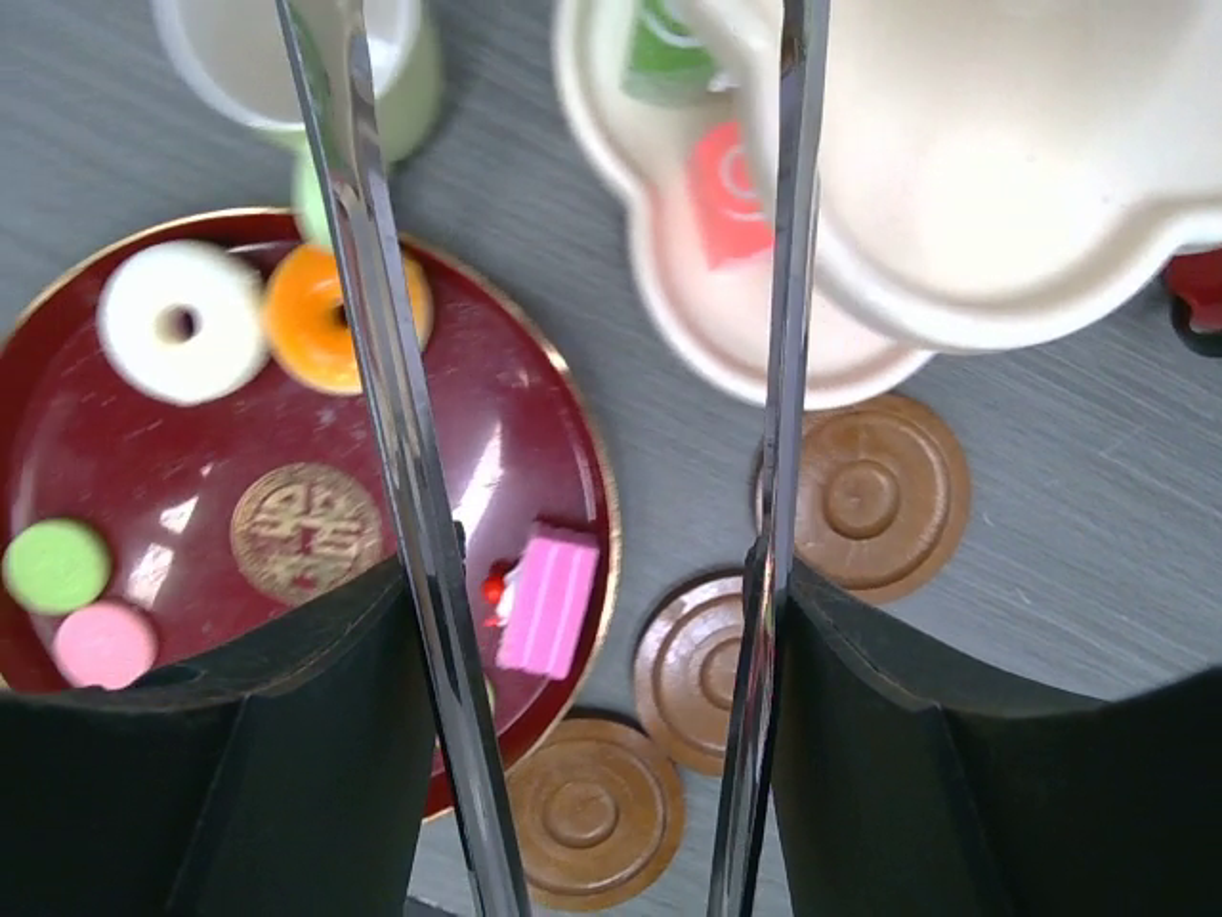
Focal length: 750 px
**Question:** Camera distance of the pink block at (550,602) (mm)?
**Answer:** Its depth is about 348 mm.

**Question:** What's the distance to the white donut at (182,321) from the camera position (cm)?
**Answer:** Around 32.6 cm.

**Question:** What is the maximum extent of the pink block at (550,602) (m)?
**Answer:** close to 0.069 m

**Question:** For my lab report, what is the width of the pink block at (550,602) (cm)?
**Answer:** 3.9 cm wide.

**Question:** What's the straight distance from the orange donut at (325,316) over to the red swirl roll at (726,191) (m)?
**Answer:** They're about 0.181 m apart.

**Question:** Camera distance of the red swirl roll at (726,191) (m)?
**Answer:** Close to 0.320 m.

